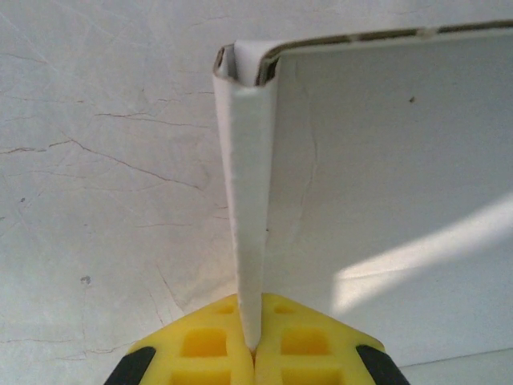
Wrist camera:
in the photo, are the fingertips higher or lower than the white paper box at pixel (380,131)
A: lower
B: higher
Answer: A
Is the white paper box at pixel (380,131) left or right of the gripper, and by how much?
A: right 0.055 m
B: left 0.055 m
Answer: A
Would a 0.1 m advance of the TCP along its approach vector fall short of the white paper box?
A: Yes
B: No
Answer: B
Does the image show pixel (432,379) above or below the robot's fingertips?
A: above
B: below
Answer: B
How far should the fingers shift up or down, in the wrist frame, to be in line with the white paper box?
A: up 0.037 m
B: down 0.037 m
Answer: A
